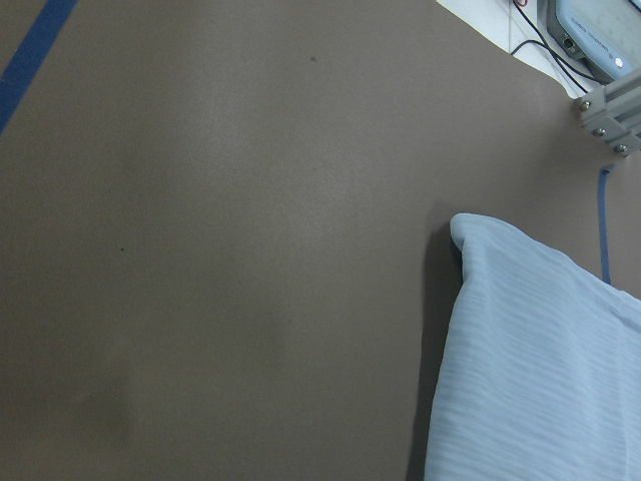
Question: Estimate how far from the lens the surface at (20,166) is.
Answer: Around 18.1 centimetres.

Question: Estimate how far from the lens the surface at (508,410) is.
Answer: Around 25.6 centimetres.

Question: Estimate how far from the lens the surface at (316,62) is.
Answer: Around 27.6 centimetres.

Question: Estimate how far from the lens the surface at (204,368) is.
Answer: Around 19.5 centimetres.

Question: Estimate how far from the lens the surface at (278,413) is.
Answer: Around 20.5 centimetres.

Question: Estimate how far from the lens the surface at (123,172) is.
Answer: Around 20.1 centimetres.

